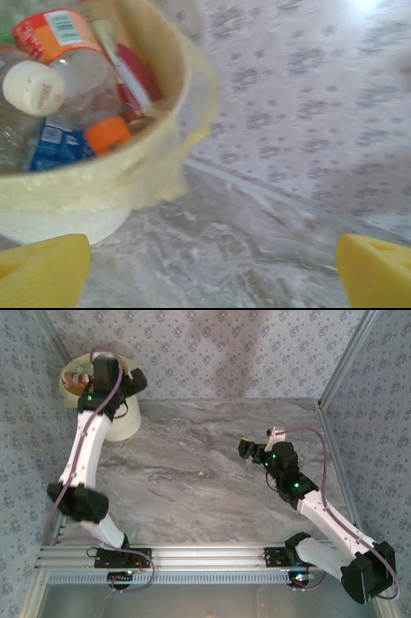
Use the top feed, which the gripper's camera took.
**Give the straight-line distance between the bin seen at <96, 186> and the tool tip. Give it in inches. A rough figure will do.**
approximately 4 inches

